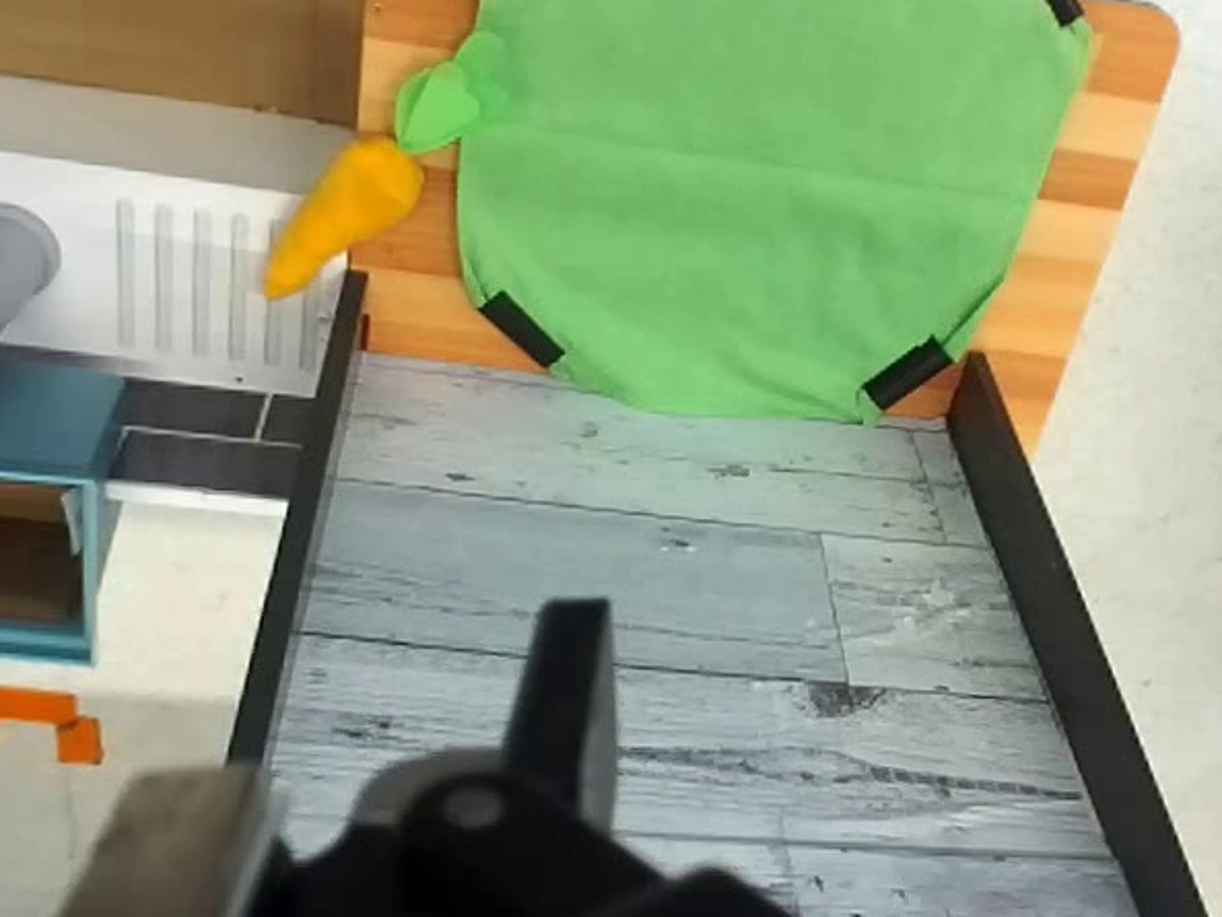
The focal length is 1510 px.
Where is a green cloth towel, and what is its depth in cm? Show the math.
Position in the image: (751, 91)
Edges: (420, 74), (1035, 195)
Apparent size = √((1035 - 420)² + (195 - 74)²) = 627 px
Real size ≈ 31.4 cm
Depth = focal length · real size / apparent size = 1510 · 31.4 / 627 = 75.6 cm
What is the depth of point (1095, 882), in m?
0.59
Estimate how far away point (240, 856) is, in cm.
10.6
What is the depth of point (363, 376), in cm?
81.4
